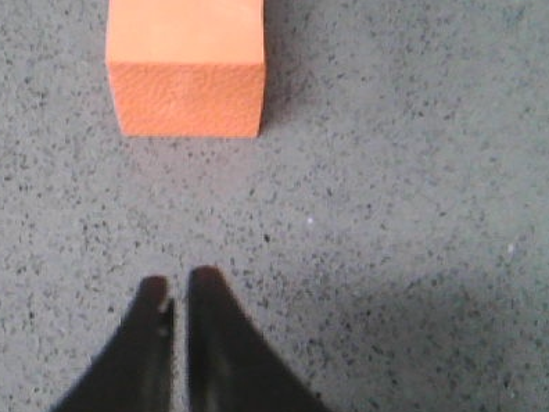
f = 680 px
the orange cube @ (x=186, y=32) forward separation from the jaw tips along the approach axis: 14.9 cm.
